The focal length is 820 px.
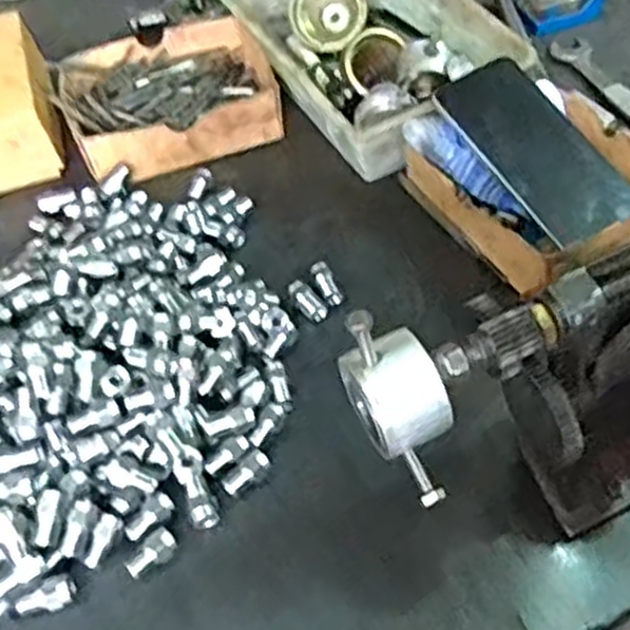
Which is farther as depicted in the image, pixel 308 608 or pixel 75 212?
pixel 75 212

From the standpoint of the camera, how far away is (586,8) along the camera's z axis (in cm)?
74.6

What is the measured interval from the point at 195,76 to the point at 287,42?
3.69 inches

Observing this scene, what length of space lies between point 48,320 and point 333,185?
0.253m

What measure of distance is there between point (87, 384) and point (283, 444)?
0.122 meters

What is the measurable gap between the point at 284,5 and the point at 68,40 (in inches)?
9.56

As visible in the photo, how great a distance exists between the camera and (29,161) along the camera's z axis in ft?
2.204

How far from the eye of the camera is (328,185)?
0.664 m

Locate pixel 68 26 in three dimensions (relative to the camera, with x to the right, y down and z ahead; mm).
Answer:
(-253, -295, 841)

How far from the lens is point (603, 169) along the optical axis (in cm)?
57.8

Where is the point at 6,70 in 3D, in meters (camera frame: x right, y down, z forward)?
(-0.250, -0.199, 0.672)

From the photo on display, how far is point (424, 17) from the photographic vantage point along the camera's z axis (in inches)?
28.77

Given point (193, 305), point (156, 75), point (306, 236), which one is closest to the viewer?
point (193, 305)

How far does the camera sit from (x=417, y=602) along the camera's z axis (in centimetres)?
44.8

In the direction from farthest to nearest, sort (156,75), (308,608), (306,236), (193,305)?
1. (156,75)
2. (306,236)
3. (193,305)
4. (308,608)

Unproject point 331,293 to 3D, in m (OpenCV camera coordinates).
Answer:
(0.012, -0.015, 0.577)

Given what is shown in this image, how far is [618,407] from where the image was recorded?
48.3 centimetres

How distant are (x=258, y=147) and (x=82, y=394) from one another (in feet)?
0.940

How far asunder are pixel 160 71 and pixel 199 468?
1.235 feet

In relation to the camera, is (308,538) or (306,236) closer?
(308,538)

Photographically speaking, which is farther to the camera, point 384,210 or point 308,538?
point 384,210

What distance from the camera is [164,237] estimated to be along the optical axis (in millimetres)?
622

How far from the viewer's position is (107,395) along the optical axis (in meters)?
0.497
